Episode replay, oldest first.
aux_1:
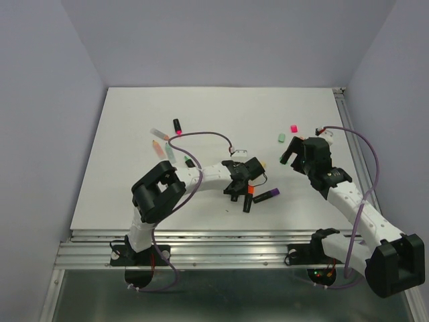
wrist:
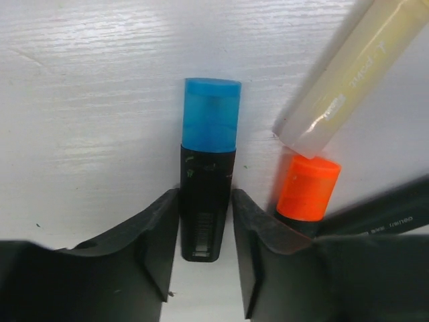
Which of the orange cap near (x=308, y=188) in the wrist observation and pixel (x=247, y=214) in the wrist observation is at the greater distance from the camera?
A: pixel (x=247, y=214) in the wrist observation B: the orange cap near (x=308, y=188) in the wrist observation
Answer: B: the orange cap near (x=308, y=188) in the wrist observation
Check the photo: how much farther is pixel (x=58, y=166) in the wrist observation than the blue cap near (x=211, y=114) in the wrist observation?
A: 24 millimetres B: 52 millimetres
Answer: A: 24 millimetres
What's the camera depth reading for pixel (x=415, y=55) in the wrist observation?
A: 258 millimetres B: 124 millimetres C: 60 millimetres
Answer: B: 124 millimetres
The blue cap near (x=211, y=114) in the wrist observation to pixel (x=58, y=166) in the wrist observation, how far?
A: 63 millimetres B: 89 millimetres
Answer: B: 89 millimetres
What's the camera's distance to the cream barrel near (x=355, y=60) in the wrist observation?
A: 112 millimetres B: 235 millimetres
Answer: A: 112 millimetres
